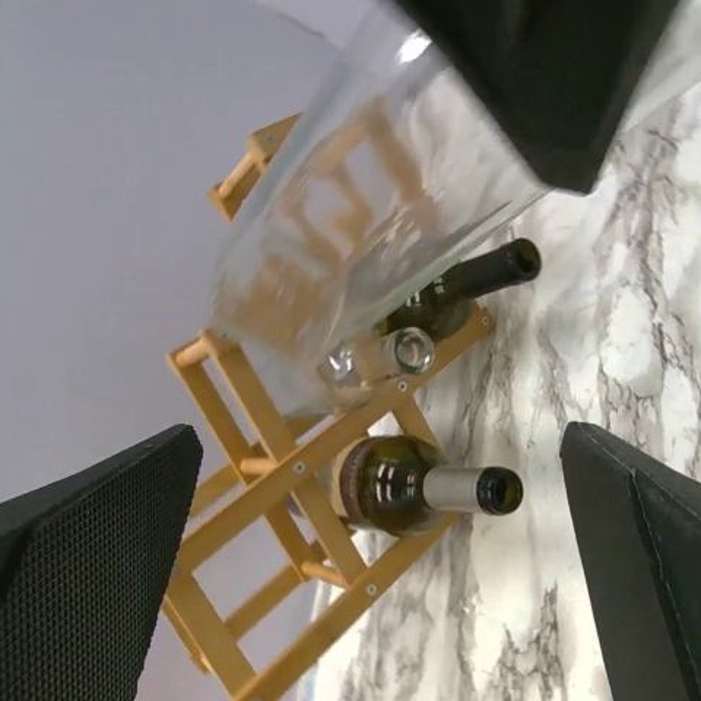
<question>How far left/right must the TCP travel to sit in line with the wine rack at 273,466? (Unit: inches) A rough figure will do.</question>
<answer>3 in left</answer>
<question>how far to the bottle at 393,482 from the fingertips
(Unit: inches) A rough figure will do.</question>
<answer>Around 12 in</answer>
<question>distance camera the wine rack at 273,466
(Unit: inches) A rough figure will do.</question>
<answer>Around 17 in</answer>
